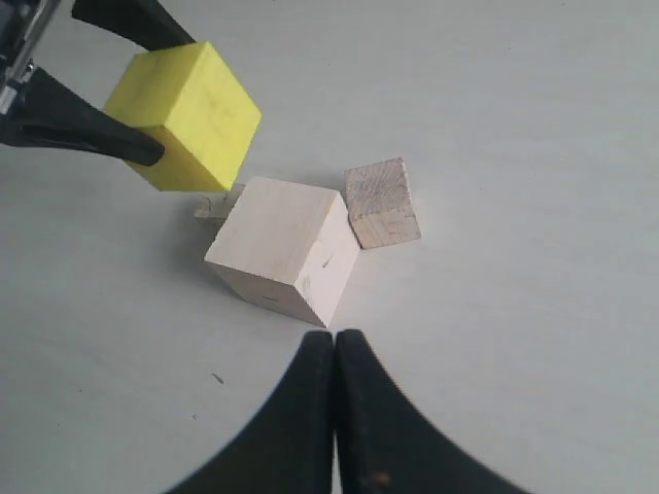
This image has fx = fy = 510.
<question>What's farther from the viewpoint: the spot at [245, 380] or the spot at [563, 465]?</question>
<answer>That's the spot at [245, 380].</answer>
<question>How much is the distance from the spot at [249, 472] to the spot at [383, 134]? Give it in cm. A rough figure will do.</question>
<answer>46 cm or so.</answer>
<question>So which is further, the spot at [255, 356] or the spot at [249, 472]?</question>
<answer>The spot at [255, 356] is deeper.</answer>
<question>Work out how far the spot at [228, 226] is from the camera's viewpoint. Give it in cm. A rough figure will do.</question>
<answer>Maybe 39 cm.</answer>
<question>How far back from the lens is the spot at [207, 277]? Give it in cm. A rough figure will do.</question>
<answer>Estimated at 47 cm.</answer>
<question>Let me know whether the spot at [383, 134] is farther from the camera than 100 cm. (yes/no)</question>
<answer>No</answer>
